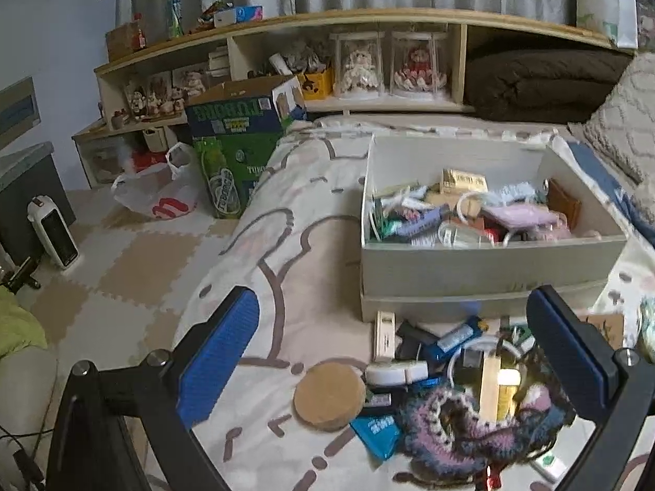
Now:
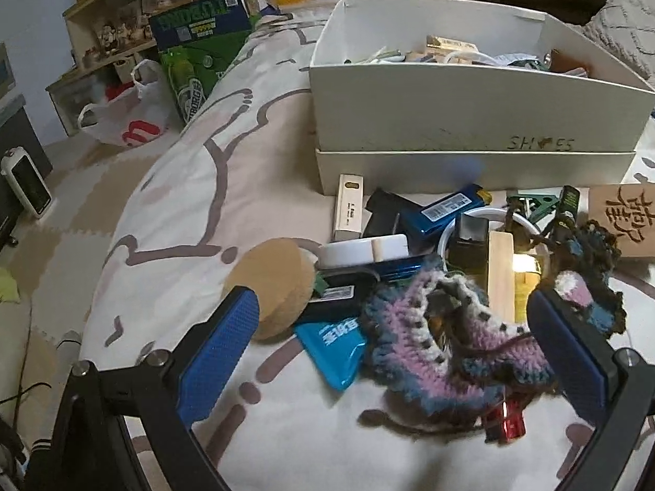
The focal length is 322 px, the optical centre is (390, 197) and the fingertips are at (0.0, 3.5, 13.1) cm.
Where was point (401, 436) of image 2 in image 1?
[421, 487]
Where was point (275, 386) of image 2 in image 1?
[337, 458]
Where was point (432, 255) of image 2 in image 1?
[444, 376]
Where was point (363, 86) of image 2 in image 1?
[399, 259]
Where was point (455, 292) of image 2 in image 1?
[458, 403]
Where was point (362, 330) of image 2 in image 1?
[397, 424]
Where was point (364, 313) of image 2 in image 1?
[399, 413]
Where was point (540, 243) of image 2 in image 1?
[520, 363]
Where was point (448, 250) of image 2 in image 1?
[454, 373]
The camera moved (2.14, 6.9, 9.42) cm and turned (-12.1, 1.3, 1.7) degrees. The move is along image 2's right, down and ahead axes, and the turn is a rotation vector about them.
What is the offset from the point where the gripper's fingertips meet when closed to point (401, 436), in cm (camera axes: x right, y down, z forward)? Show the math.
In image 1: (421, 487)
Lens distortion: too large to triangulate
Estimated depth ≈ 13.7 cm
Right of the camera ≈ 0.6 cm
Down from the camera ≈ 12.8 cm
Offset = (right, down, depth) − fingertips = (0.6, 12.8, 13.7) − (0.0, 3.5, 13.1) = (0.6, 9.3, 0.6) cm
Between the fingers? no
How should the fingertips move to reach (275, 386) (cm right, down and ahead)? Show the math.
In image 1: (337, 458)
Lens distortion: too large to triangulate
Estimated depth ≈ 15.2 cm
Right of the camera ≈ -6.5 cm
Down from the camera ≈ 10.8 cm
Offset = (right, down, depth) − fingertips = (-6.5, 10.8, 15.2) − (0.0, 3.5, 13.1) = (-6.5, 7.3, 2.1) cm
Between the fingers? no
